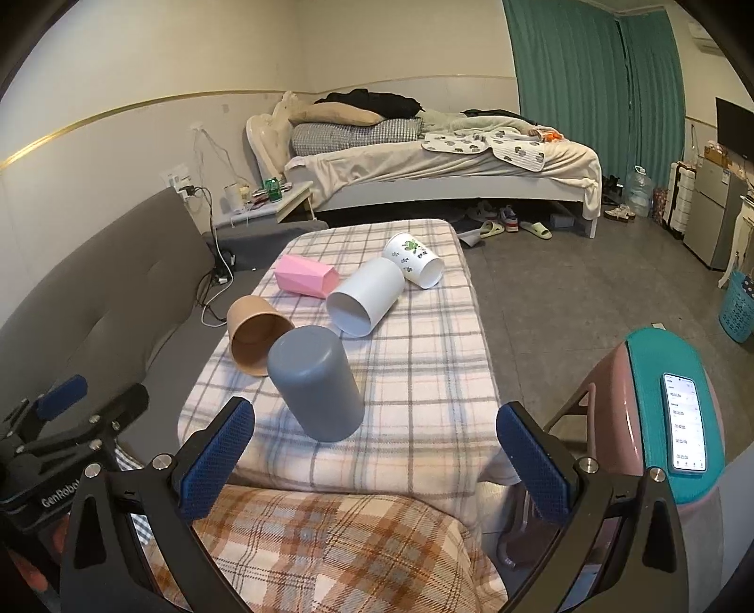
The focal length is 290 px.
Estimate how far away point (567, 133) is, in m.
2.191
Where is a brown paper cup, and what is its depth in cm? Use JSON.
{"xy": [255, 333], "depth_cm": 40.5}
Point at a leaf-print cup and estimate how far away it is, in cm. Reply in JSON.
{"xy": [417, 264], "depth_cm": 41.8}
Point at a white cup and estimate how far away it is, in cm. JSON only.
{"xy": [365, 302], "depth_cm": 34.8}
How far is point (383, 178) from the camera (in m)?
1.531
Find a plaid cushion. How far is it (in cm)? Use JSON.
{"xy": [330, 552], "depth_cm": 15.4}
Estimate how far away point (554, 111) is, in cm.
207.5
